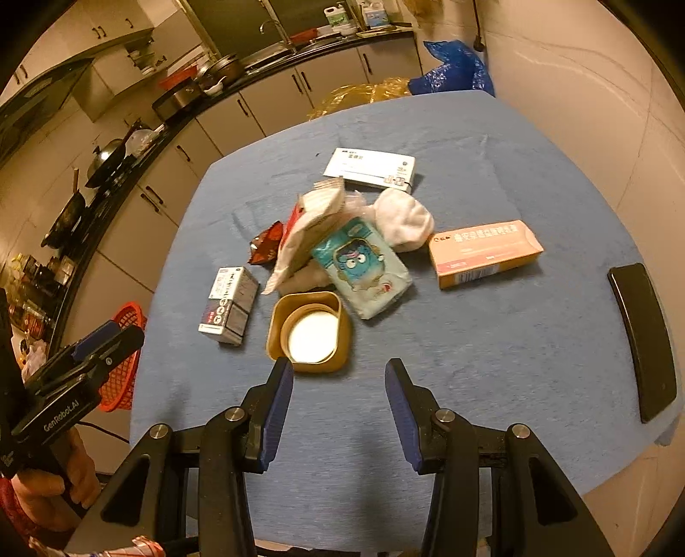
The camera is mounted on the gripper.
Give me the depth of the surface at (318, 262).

8.8 inches

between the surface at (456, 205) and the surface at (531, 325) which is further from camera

the surface at (456, 205)

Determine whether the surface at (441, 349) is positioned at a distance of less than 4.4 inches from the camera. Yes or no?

no

